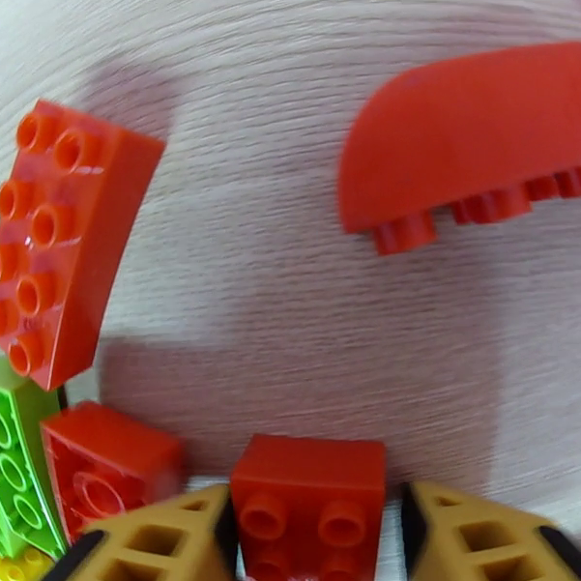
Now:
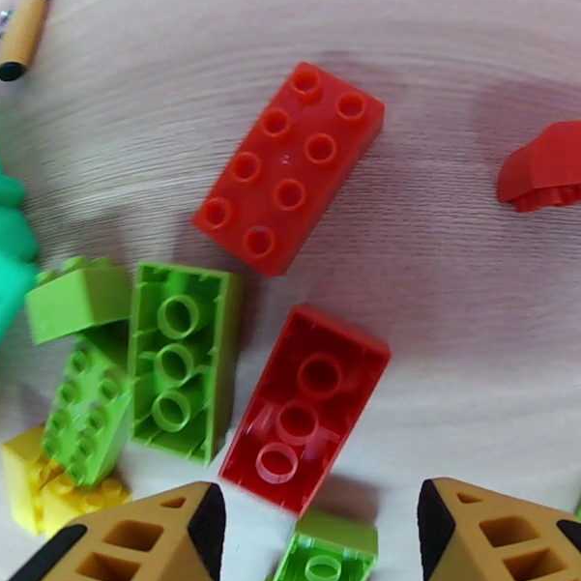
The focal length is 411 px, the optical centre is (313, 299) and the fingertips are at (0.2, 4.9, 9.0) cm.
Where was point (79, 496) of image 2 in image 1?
[5, 568]
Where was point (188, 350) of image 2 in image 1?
[14, 461]
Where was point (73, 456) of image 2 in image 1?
out of view
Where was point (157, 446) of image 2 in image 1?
[32, 539]
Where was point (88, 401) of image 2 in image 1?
out of view
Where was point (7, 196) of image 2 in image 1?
out of view
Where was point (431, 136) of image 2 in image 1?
[234, 143]
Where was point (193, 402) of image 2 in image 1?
[35, 507]
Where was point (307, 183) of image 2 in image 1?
[41, 277]
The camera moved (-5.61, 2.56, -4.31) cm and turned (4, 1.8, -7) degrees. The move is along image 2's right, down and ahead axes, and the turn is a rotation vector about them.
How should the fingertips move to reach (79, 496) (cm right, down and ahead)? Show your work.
Same point in image 1: (5, 568)
Lens distortion: too large to triangulate
Depth by eye ≈ 13.3 cm
Right of the camera ≈ -9.9 cm
Down from the camera ≈ 8.3 cm
Offset = (right, down, depth) − fingertips = (-9.9, 8.3, 13.3) − (0.2, 4.9, 9.0) = (-10.1, 3.4, 4.3) cm
Between the fingers? no
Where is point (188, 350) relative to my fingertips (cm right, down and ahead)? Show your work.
Same point in image 1: (14, 461)
Lens distortion: too large to triangulate
Depth by eye ≈ 12.3 cm
Right of the camera ≈ -3.9 cm
Down from the camera ≈ 1.6 cm
Offset = (right, down, depth) − fingertips = (-3.9, 1.6, 12.3) − (0.2, 4.9, 9.0) = (-4.1, -3.3, 3.3) cm
Between the fingers? no
